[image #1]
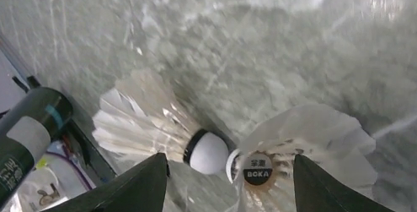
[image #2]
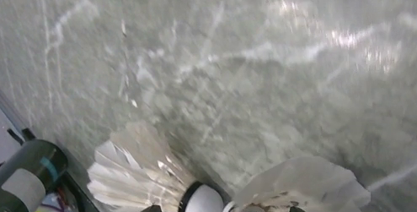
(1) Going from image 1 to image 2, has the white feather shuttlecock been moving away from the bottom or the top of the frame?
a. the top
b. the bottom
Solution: a. the top
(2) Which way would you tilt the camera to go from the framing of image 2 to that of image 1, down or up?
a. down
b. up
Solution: a. down
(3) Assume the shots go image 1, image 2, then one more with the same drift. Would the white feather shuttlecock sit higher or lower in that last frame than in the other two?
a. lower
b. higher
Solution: a. lower
